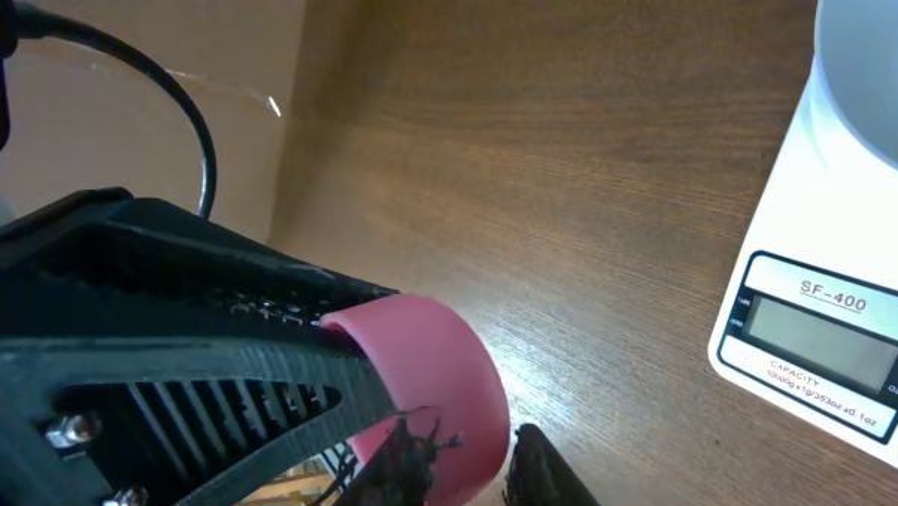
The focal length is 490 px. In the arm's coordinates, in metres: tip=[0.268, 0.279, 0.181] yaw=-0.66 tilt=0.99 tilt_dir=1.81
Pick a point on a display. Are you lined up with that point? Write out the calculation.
Display: pixel (828, 336)
Spot straight below the gripper: (491, 442)
Gap right in the image ≈ 0.017 m
Gap up in the image ≈ 0.020 m
Image right, in the arm's axes = (cos(yaw), sin(yaw)) = (cos(-0.66), sin(-0.66)) = (0.790, -0.613)
Image up, in the arm's axes = (-sin(yaw), cos(yaw)) = (0.613, 0.790)
Move = gap right × image right + gap up × image up = 0.017 × (0.790, -0.613) + 0.020 × (0.613, 0.790) = (0.026, 0.005) m
New position = tip + move = (0.268, 0.279) + (0.026, 0.005) = (0.294, 0.284) m
Distance to move = √(0.026² + 0.005²) = 0.026 m
Lined up (within 0.02 m)? 0.026 ≥ 0.02, so no
